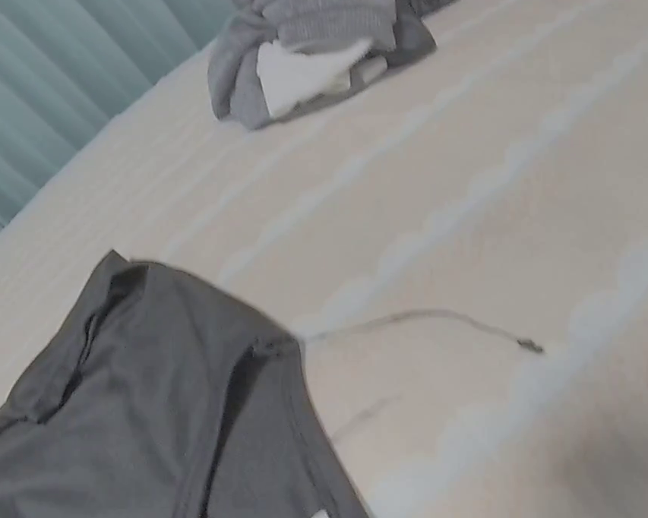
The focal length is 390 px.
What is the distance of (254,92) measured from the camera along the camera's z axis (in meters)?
0.339

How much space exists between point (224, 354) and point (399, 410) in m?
0.075

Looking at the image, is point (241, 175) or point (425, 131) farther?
point (241, 175)

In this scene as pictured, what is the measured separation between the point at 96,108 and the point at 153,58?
26.2 centimetres

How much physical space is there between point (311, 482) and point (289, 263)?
109 mm

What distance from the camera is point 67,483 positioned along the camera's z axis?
148mm

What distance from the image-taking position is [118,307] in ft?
0.741

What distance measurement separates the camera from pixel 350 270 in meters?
0.176

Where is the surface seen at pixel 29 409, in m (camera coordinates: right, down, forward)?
(-0.186, 0.087, 0.192)

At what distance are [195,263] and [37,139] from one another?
1.408 m

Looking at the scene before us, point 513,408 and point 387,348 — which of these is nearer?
point 513,408

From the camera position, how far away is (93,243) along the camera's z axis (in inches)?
14.53

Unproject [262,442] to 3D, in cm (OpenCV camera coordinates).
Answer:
(-2.1, 6.5, 12.9)

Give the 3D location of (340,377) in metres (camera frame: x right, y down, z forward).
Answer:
(0.007, 0.042, 0.138)

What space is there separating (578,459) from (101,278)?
0.267 m

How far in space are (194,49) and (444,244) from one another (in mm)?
1475

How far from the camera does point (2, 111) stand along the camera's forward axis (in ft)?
3.621

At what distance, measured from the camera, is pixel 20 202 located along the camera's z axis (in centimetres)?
125.2

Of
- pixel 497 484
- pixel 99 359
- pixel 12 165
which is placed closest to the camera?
pixel 497 484

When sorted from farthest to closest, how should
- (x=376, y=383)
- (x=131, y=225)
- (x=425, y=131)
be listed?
(x=131, y=225) > (x=425, y=131) > (x=376, y=383)

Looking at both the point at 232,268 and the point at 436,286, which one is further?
the point at 232,268

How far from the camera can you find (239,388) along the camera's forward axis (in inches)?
5.86

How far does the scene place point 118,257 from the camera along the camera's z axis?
0.865 ft
